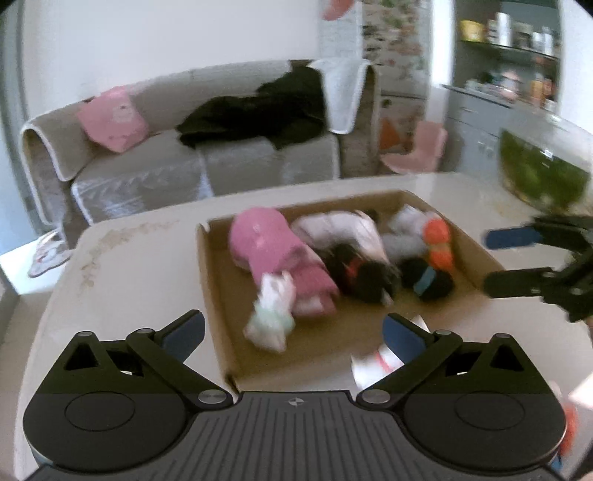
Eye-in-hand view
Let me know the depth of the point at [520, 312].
0.271 m
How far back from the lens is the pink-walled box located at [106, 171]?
Can't see any pink-walled box
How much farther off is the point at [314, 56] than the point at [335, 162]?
0.282 m
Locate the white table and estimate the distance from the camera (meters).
[141, 252], 0.381 m
